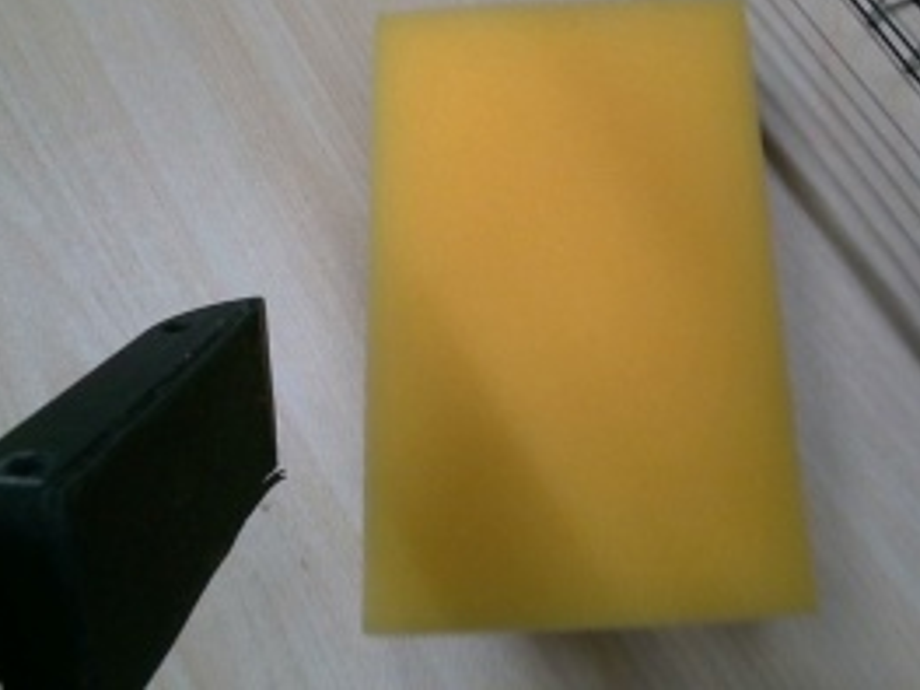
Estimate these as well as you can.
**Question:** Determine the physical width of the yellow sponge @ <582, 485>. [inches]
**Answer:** 2.7 inches

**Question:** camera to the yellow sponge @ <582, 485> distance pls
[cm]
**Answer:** 12.1 centimetres

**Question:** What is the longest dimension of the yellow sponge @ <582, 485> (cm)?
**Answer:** 10.6 centimetres

